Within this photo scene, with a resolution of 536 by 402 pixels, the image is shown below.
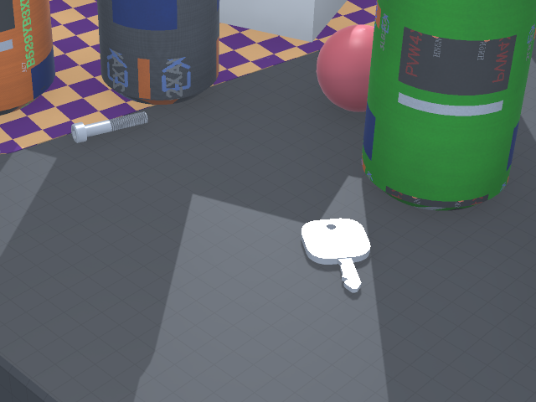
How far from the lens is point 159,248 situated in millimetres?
475

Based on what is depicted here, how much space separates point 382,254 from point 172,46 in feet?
0.496

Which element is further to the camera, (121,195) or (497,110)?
(121,195)

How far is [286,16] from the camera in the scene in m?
0.629

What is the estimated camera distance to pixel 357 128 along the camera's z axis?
0.559 meters

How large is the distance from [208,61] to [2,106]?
10.3cm

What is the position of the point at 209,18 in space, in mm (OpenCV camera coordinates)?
(-28, -89, 553)

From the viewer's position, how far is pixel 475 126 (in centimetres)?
47.3

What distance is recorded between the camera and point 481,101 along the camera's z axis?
0.467 m

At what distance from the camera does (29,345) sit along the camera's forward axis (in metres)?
0.424

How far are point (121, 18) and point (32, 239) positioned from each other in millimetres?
124

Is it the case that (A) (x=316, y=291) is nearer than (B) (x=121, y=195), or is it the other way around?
(A) (x=316, y=291)

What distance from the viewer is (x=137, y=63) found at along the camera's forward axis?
55.1 centimetres

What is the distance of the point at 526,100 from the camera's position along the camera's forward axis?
1.929ft

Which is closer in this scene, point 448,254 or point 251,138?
point 448,254

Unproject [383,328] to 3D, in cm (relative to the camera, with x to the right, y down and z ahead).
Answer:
(4.4, 4.9, 43.8)

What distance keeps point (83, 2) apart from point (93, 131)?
151mm
